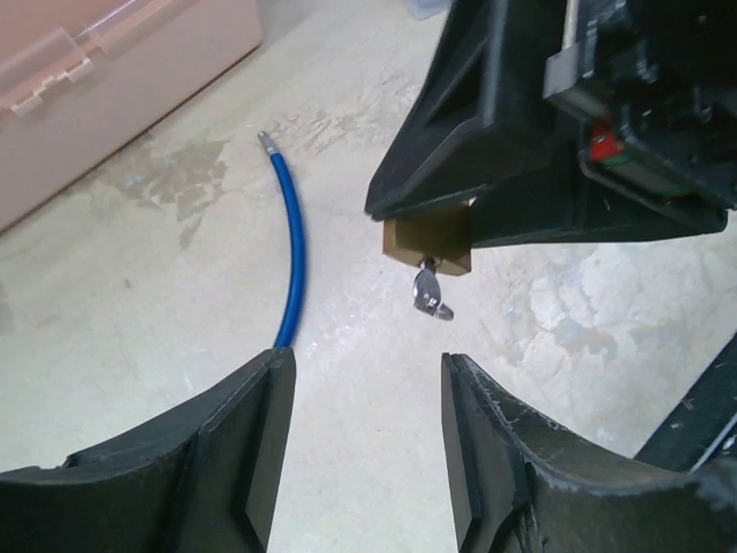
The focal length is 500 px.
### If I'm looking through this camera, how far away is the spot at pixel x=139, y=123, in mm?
About 478 mm from the camera.

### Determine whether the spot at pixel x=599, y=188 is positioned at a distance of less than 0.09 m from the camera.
No

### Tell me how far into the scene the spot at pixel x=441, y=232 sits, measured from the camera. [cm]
Maybe 17.7 cm.

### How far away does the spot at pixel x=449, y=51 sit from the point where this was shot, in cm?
Approximately 14.3 cm.

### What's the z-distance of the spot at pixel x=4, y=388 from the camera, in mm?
Roughly 395 mm.

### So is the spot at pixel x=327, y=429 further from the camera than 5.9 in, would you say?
Yes

